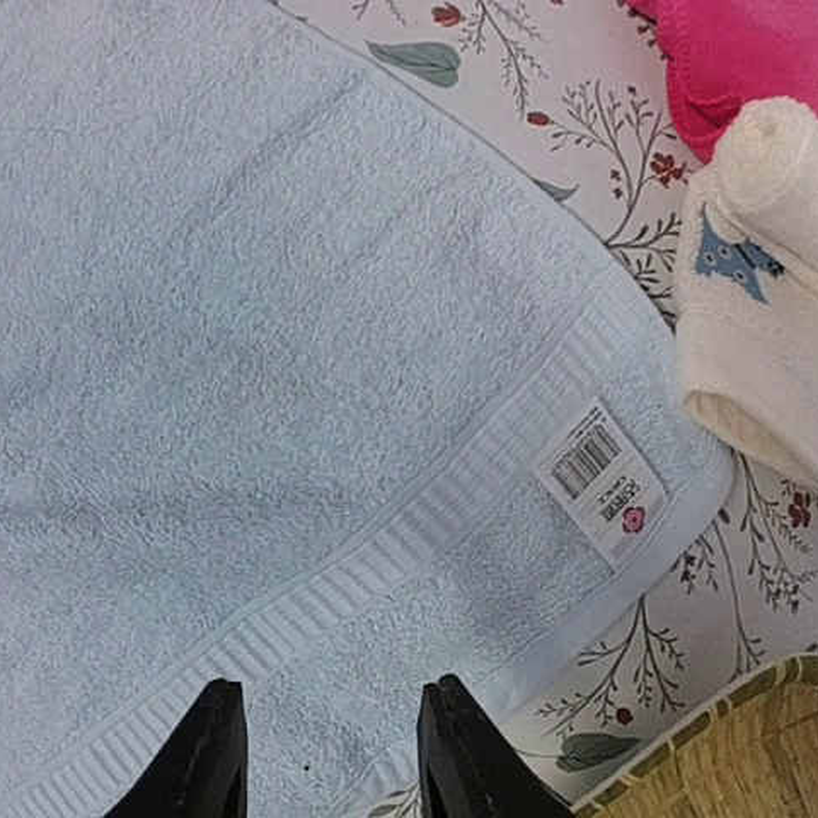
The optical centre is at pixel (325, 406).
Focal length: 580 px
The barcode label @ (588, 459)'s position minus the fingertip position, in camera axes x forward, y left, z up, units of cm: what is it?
(7.7, -8.2, 3.5)

